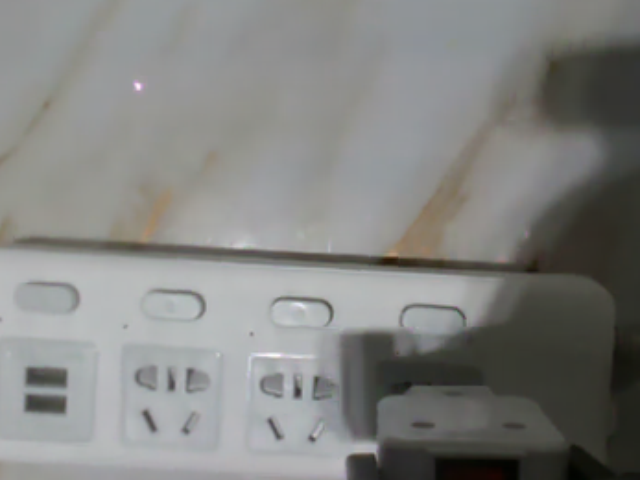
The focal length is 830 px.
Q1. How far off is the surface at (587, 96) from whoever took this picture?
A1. 29.4 cm

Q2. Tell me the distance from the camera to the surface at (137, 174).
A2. 30.8 cm

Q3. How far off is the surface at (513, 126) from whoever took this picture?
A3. 29.6 cm

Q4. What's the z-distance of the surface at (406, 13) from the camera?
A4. 29.8 cm

